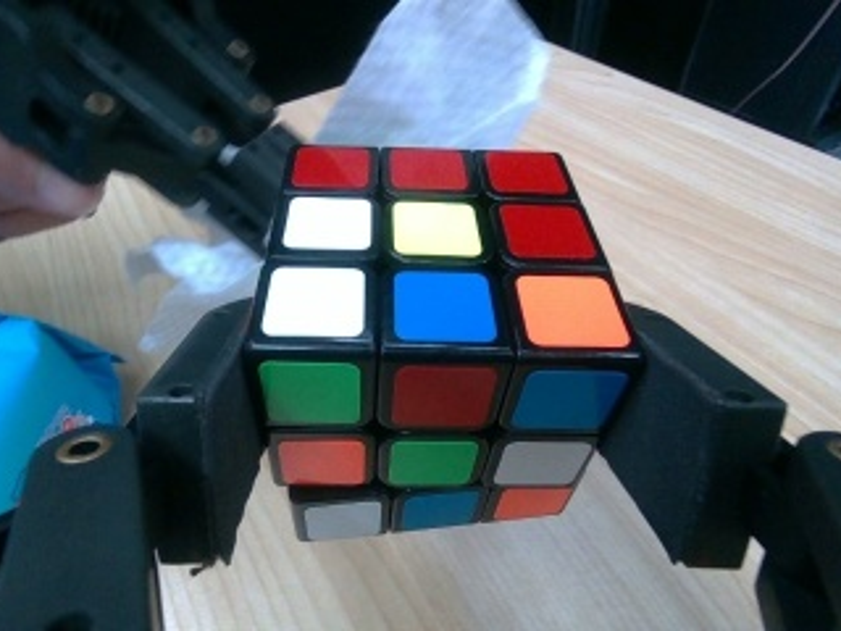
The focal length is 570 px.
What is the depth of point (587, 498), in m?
0.198
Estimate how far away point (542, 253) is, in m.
0.085
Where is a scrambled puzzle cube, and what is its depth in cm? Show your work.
Position in the image: (445, 350)
Edges: (245, 350), (624, 309)
Apparent size = √((624 - 245)² + (350 - 309)²) = 381 px
Real size ≈ 5.1 cm
Distance from the camera = focal length · real size / apparent size = 570 · 5.1 / 381 = 7.6 cm
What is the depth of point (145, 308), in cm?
28.8
